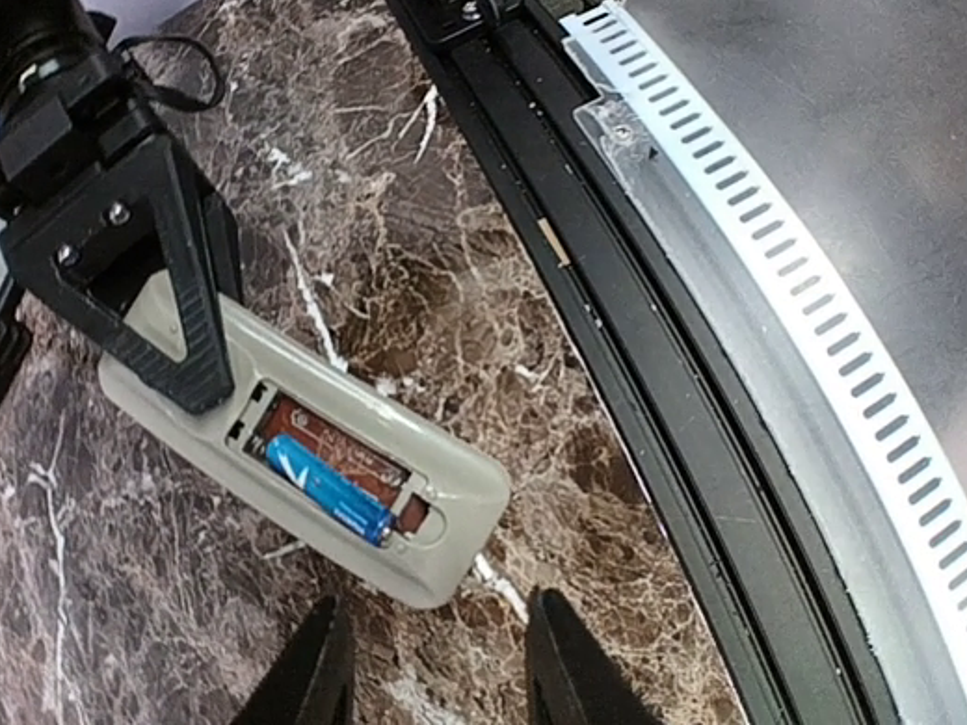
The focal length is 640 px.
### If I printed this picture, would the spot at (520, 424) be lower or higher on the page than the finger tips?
Higher

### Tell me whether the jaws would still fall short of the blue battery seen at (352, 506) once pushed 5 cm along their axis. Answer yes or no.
Yes

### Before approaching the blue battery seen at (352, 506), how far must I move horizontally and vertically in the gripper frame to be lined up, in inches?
Left 0.9 in / down 1.4 in

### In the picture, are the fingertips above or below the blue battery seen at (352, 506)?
Below

